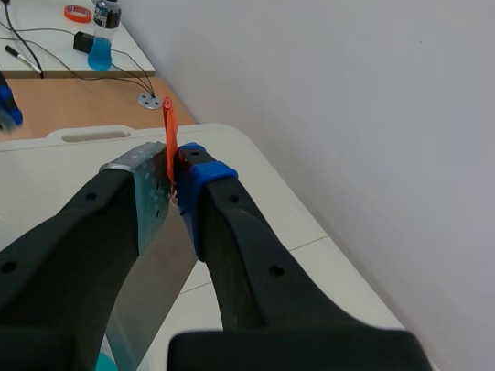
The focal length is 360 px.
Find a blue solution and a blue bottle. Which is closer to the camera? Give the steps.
Blue solution: pixel (99, 57), depth ≈ 101.2 cm
Blue bottle: pixel (107, 11), depth ≈ 91.7 cm
Compare the depths: 91.7 < 101.2
Closer: blue bottle
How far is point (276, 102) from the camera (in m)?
0.767
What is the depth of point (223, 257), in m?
0.083
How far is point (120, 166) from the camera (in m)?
0.105
